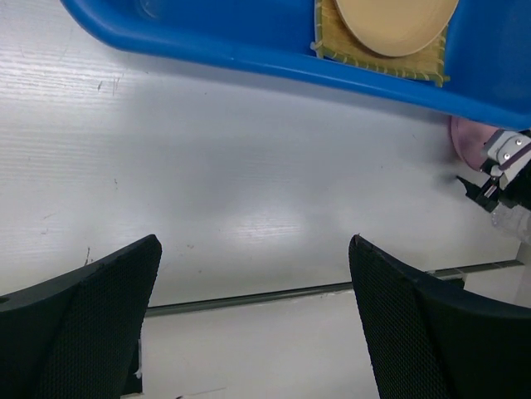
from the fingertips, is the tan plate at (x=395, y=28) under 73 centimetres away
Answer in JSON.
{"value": true}

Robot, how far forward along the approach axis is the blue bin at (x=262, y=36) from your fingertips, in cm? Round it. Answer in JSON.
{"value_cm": 30}

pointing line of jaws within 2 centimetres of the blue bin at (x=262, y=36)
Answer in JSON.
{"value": false}

